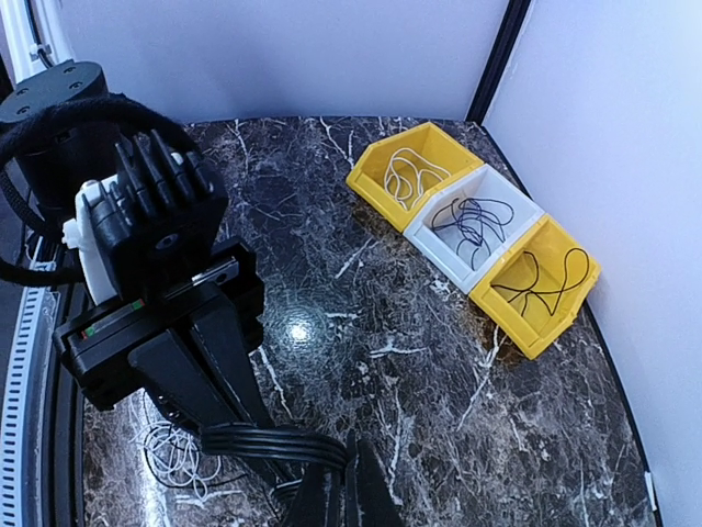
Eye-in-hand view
What is the depth value of pixel (234,385)?
Around 13.6 cm
Find the depth of pixel (19,244).
Around 43.7 cm
What's the depth to pixel (376,339)?
Around 44.2 cm
Is pixel (123,441) farther from the camera than pixel (41,228)? Answer yes or no.
Yes
Pixel (124,52) and pixel (553,435): which of them is farther from the lens?
Pixel (124,52)
